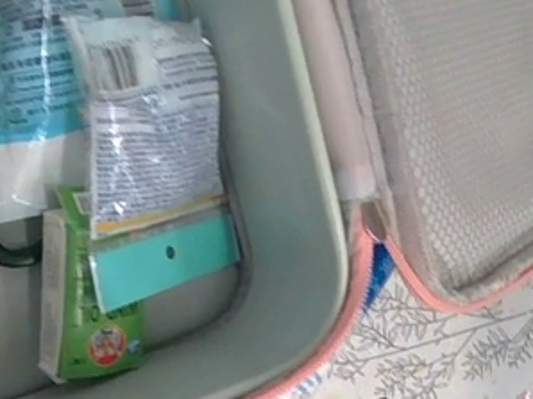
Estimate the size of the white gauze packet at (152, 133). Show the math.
Actual size ≈ 6.8 cm
Opposite edges: (138, 17), (163, 221)
Size in the image = √((163 - 138)² + (221 - 17)²) = 206 px
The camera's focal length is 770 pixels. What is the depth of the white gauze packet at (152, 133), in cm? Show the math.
Depth = focal length · actual size / size in the image = 770 · 6.8 / 206 = 25.4 cm
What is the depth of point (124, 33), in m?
0.25
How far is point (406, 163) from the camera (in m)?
0.25
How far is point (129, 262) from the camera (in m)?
0.26
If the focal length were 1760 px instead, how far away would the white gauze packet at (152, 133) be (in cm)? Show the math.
Depth = focal length · actual size / size in the image = 1760 · 6.8 / 206 = 58.1 cm
